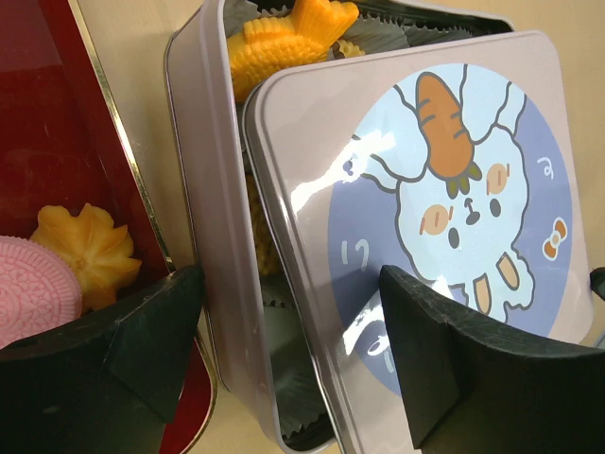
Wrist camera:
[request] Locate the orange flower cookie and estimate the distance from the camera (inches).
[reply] column 95, row 250, 4.8 inches
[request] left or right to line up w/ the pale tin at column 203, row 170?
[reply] Left
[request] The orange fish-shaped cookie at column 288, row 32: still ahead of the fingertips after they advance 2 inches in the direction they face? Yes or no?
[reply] Yes
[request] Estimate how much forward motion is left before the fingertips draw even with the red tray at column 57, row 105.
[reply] 1.4 inches
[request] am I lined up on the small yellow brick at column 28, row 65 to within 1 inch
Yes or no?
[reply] This image doesn't seem to have a small yellow brick in it.
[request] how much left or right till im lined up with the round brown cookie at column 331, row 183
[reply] I'd need a view that shows the round brown cookie, and this one doesn't.
